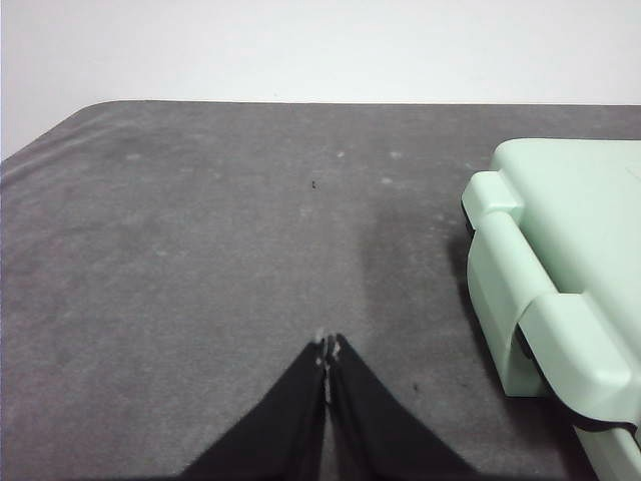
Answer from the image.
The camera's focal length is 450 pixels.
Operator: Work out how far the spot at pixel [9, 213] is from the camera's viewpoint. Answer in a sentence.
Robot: From the viewpoint of this photo, the spot at pixel [9, 213] is 41.5 centimetres away.
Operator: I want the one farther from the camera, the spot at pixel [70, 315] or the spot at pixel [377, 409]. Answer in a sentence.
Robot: Of the spot at pixel [70, 315] and the spot at pixel [377, 409], the more distant from the viewpoint is the spot at pixel [70, 315].
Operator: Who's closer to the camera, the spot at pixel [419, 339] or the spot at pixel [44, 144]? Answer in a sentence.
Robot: Of the spot at pixel [44, 144] and the spot at pixel [419, 339], the one nearer the lens is the spot at pixel [419, 339].
